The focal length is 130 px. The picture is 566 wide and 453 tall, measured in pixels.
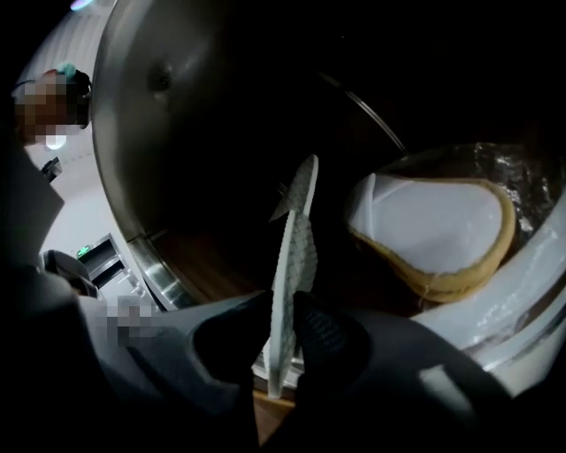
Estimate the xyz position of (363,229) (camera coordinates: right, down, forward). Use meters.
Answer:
(0.086, 0.003, 0.136)

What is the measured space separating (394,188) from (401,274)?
92 mm

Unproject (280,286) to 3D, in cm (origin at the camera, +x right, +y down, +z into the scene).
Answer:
(-0.3, 4.5, 9.7)

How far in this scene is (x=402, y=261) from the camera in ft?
0.24

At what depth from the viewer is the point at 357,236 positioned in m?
0.15

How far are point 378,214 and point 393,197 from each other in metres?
0.02

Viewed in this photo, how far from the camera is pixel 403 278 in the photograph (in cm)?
7.3

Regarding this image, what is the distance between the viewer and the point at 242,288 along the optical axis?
0.690 ft

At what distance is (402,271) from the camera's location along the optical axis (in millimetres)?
72

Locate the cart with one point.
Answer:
[133,151]

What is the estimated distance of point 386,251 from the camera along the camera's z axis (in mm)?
93

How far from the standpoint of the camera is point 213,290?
0.18m

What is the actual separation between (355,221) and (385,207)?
44 millimetres

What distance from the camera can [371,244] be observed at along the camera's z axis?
0.12 metres
